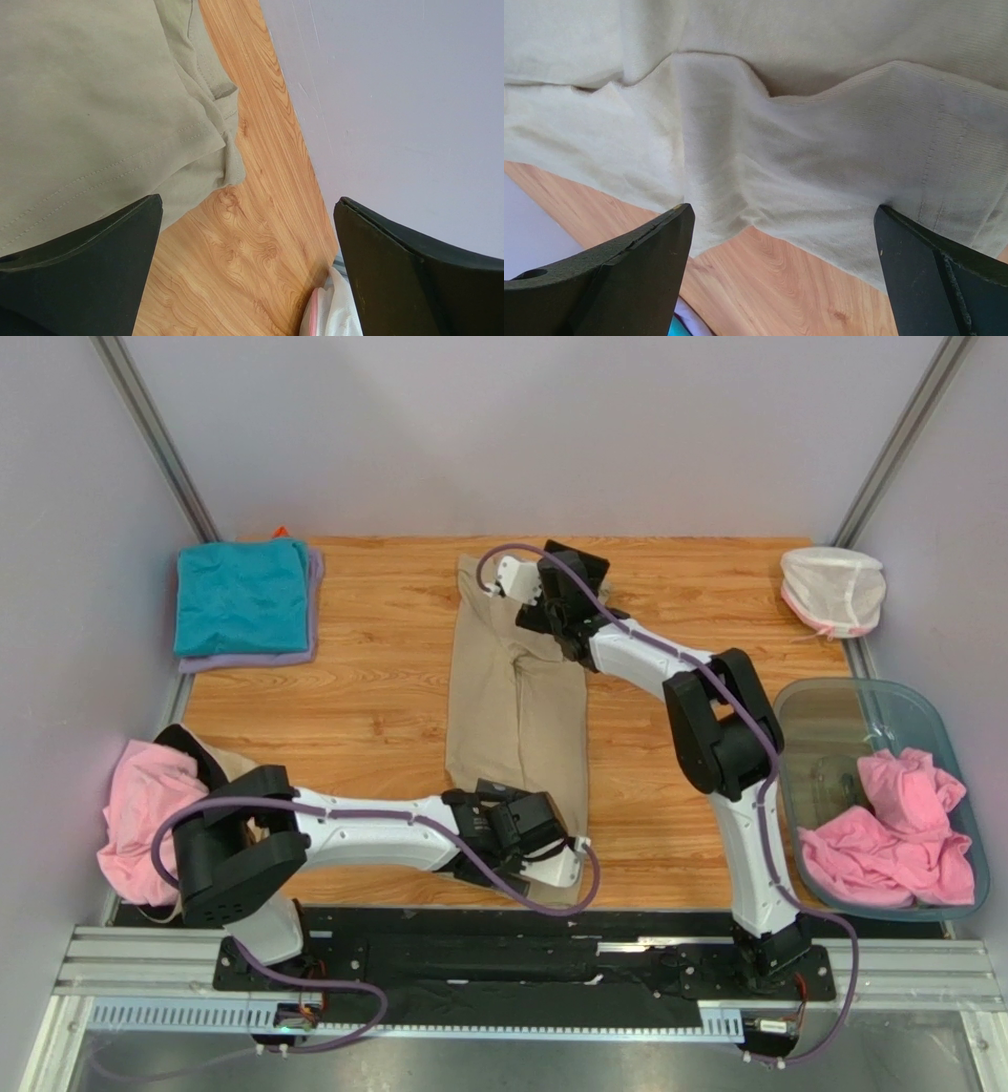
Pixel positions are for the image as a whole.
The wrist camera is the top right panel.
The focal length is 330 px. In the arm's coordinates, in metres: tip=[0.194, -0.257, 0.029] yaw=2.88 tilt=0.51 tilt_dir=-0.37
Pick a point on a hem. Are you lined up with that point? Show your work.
Hem: pixel (983, 145)
Going straight down, the gripper lands at: (803, 187)
Offset right in the picture ≈ 0.060 m
Offset up in the picture ≈ 0.053 m
Picture right, in the arm's axes = (cos(yaw), sin(yaw)) = (cos(2.88), sin(2.88)) = (-0.966, 0.259)
Picture up, in the arm's axes = (-sin(yaw), cos(yaw)) = (-0.259, -0.966)
Move = offset right × picture right + offset up × picture up = 0.060 × (-0.966, 0.259) + 0.053 × (-0.259, -0.966) = (-0.072, -0.036) m
Target = tip + move = (0.194, -0.257) + (-0.072, -0.036) = (0.122, -0.293) m
Length of the move = √((-0.072)² + (-0.036)²) = 0.080 m
Lined up (within 0.02 m)? 0.080 ≥ 0.02, so no
